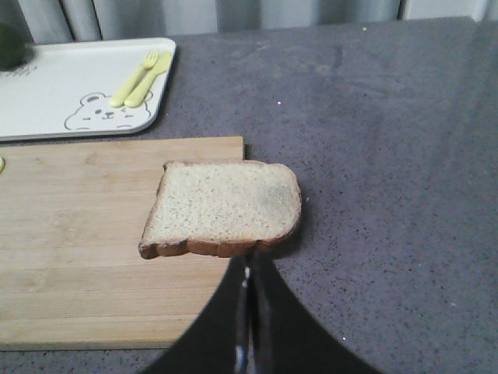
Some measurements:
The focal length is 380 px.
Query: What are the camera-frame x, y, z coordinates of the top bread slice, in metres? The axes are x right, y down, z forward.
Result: (-0.021, 0.028, 0.347)
